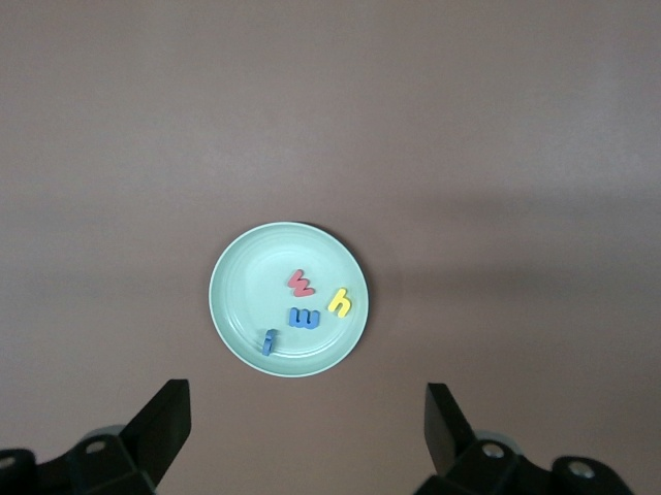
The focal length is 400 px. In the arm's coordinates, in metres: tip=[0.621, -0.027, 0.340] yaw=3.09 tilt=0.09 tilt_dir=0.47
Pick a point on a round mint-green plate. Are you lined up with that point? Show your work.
Round mint-green plate: pixel (253, 299)
Going straight down, the gripper lands at: (347, 265)
Offset right in the image ~ -0.124 m
Offset up in the image ~ -0.046 m
Image right, in the arm's axes = (cos(yaw), sin(yaw)) = (cos(3.09), sin(3.09)) = (-0.999, 0.052)
Image up, in the arm's axes = (-sin(yaw), cos(yaw)) = (-0.052, -0.999)
Move = offset right * image right + offset up * image up = -0.124 * (-0.999, 0.052) + (-0.046) * (-0.052, -0.999) = (0.126, 0.040) m
New position = tip + move = (0.621, -0.027) + (0.126, 0.040) = (0.747, 0.013) m
Length of the move = sqrt(0.126**2 + 0.040**2) = 0.132 m
Lined up (within 0.02 m)? 0.132 >= 0.02, so no
